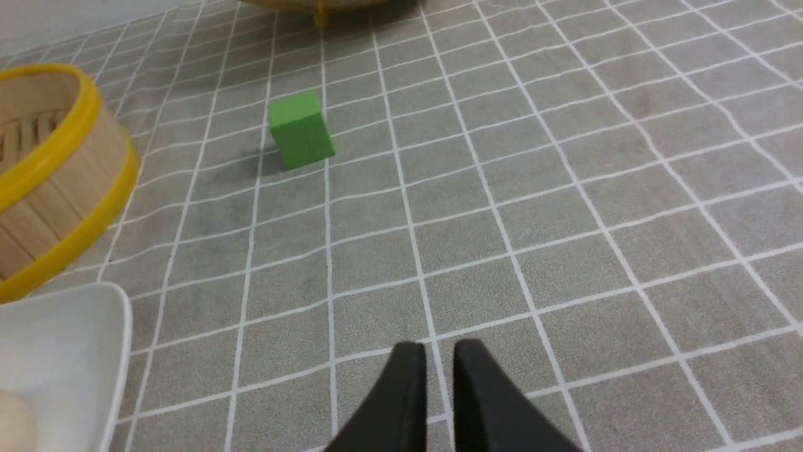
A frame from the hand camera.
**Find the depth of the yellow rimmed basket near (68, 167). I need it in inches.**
14.4 inches or so.

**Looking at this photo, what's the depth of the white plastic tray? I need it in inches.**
It's 11.9 inches away.

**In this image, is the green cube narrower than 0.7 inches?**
No.

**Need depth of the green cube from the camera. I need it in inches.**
Somewhere near 15.1 inches.

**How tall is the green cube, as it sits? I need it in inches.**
It's 1.4 inches tall.

